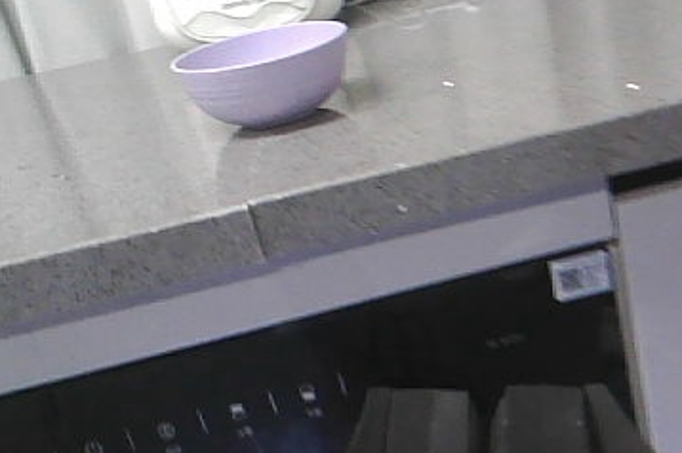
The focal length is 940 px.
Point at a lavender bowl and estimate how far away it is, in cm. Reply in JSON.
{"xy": [263, 78], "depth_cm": 66.6}
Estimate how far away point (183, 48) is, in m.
0.996
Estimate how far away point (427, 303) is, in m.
0.628
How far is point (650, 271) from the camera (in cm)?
64.1
